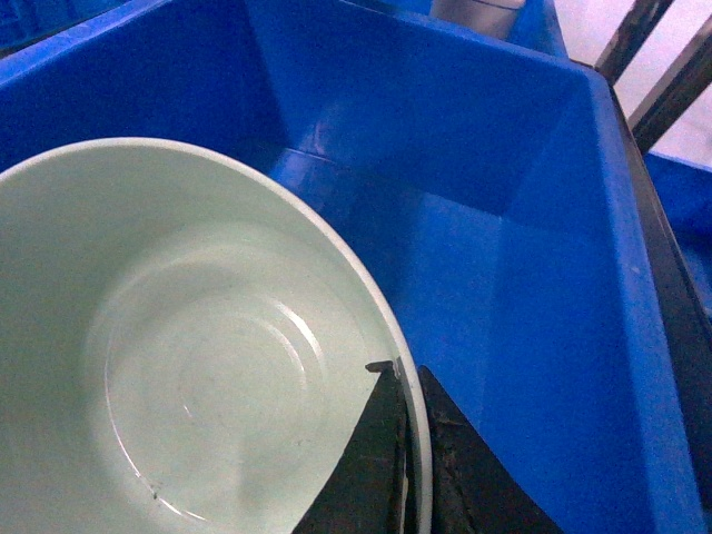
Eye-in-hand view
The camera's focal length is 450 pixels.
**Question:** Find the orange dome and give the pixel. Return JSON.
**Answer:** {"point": null}

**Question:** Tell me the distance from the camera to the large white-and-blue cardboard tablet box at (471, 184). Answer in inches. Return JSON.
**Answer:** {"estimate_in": null}

